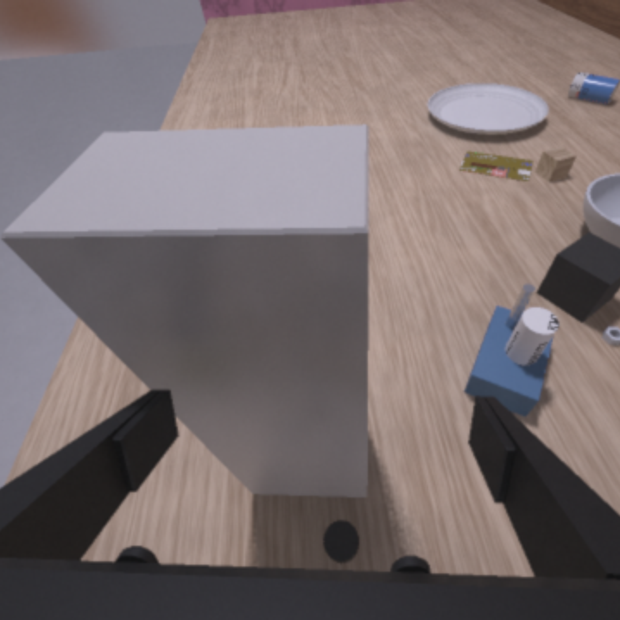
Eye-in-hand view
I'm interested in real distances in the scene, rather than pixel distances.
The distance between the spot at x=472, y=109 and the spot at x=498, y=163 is 0.16 m.
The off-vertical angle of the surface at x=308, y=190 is 90 degrees.
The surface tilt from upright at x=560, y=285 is 0 degrees.
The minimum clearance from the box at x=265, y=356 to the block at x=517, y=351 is 0.08 m.
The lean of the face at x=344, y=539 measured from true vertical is 90 degrees.
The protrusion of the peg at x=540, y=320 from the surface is 0.04 m.
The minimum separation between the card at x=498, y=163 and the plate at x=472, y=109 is 0.03 m.
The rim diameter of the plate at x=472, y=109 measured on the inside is 0.17 m.
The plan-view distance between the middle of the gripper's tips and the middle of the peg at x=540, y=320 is 0.16 m.
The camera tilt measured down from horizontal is 48 degrees.
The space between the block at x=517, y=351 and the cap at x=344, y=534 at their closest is 0.12 m.
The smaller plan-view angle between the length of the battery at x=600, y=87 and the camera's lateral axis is 45 degrees.
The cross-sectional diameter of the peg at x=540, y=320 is 0.02 m.
